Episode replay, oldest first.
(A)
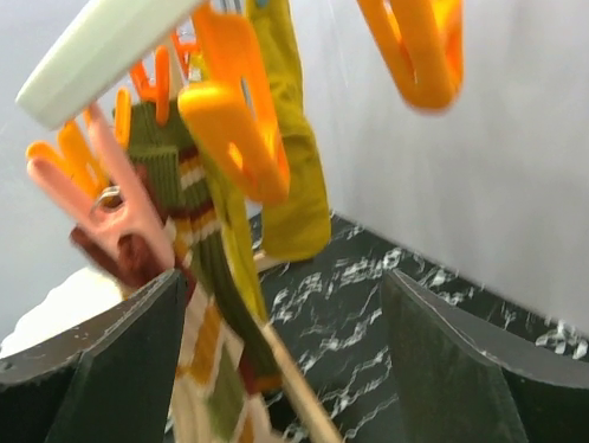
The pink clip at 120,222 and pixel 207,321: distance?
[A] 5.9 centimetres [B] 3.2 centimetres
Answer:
A
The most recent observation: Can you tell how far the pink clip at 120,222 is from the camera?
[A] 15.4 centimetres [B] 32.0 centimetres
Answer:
A
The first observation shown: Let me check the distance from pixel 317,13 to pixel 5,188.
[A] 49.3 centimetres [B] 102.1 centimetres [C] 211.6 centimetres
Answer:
A
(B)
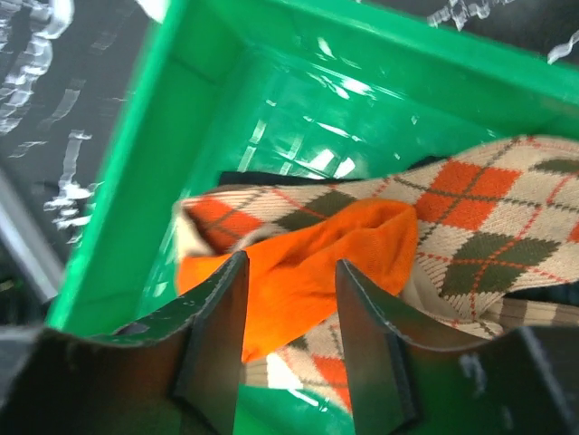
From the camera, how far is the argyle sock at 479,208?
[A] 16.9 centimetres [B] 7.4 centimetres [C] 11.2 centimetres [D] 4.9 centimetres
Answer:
A
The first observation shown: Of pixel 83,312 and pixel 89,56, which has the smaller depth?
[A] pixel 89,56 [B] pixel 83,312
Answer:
A
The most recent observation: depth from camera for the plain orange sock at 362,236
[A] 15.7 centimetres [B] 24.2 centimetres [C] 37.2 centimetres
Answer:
A
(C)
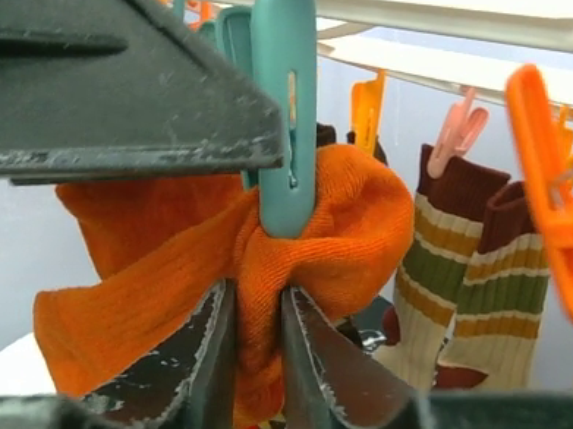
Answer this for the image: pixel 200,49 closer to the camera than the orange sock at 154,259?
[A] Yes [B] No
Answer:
A
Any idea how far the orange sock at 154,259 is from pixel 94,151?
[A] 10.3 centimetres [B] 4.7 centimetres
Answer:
B
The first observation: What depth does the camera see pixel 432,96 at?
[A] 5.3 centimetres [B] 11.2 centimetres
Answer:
B
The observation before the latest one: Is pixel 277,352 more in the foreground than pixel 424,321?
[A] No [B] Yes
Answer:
A
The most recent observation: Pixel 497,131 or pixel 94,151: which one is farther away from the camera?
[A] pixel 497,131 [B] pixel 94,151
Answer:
A
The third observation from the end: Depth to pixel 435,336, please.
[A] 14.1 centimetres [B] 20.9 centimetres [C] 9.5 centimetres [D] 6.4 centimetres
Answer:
C
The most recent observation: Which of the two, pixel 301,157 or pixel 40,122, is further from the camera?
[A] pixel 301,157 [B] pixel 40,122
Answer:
A
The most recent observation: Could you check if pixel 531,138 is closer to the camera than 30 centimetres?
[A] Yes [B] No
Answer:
A
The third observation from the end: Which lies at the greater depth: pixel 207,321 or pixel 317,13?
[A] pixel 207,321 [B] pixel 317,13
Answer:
B
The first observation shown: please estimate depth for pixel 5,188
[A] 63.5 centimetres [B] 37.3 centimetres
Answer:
A
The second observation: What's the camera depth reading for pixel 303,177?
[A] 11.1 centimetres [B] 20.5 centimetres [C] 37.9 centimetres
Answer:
B
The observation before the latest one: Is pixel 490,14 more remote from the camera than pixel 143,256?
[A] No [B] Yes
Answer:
A
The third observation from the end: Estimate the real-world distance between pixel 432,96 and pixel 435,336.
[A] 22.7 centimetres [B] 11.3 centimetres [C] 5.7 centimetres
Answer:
C
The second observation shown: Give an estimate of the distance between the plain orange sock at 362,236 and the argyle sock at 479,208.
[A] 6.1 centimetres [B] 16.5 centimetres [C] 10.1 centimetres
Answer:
A
